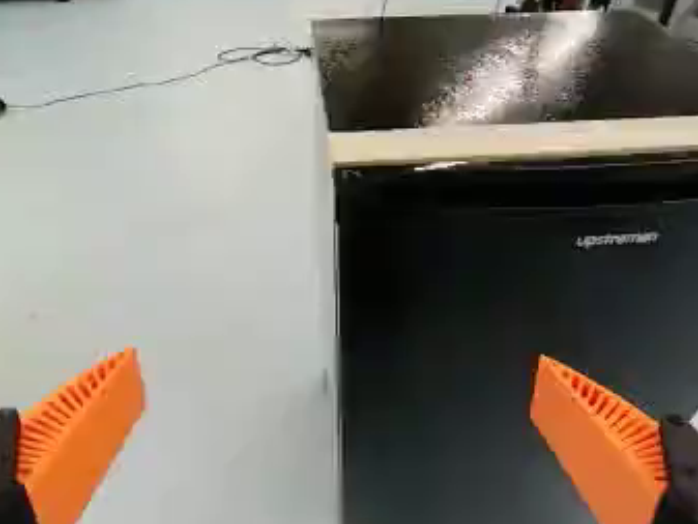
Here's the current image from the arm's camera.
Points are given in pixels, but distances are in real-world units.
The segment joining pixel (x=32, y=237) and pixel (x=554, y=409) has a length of 70.8 inches.
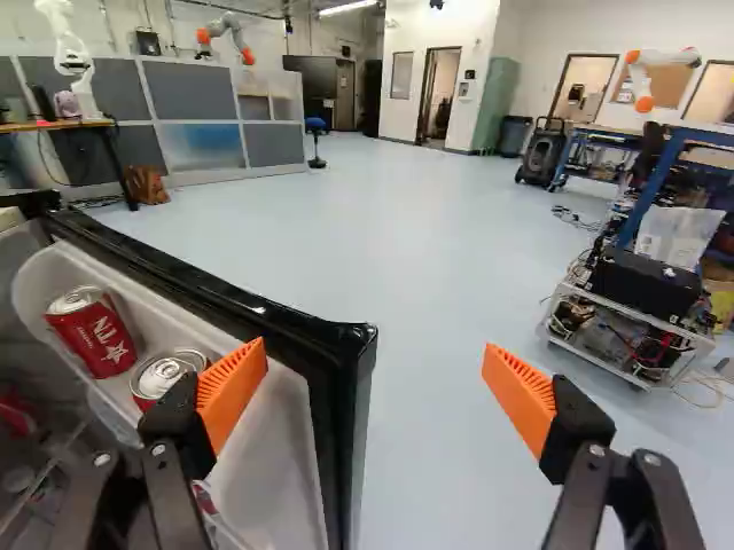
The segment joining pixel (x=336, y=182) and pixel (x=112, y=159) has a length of 89.1 inches.
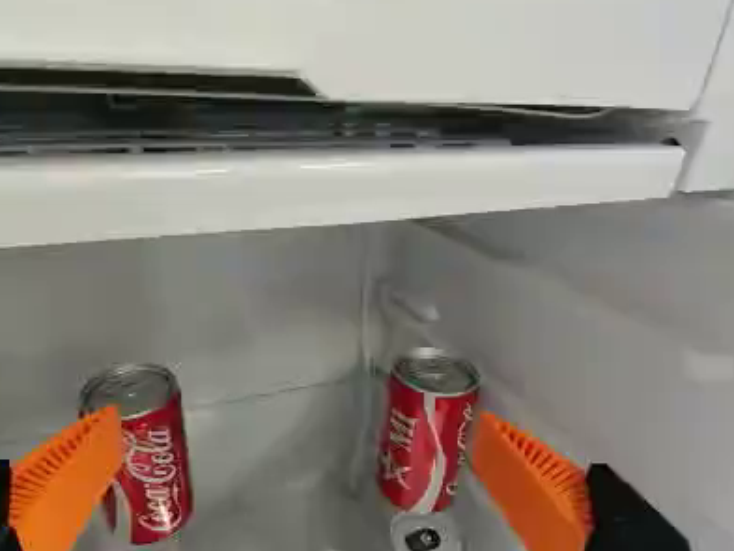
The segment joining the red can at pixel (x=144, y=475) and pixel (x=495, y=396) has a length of 9.2 inches.
